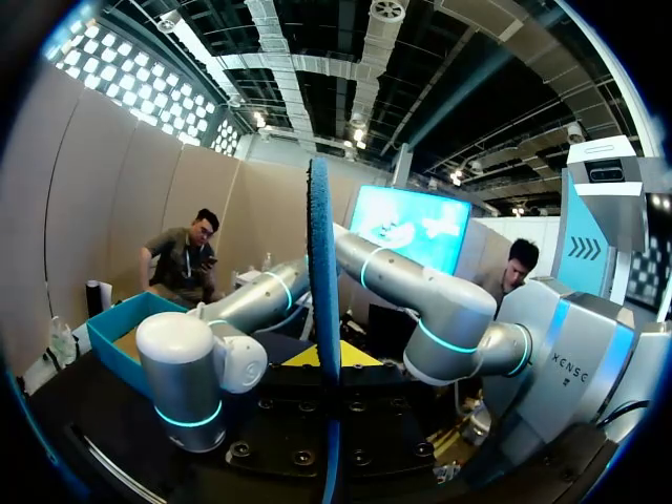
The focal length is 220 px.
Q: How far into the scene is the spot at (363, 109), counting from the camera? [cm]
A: about 408.9cm
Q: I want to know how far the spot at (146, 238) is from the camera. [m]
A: about 1.736m
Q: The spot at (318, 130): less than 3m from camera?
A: nope
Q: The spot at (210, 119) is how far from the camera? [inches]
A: about 186.1in
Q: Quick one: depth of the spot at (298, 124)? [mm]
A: about 5588mm
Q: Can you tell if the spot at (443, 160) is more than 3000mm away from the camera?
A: yep
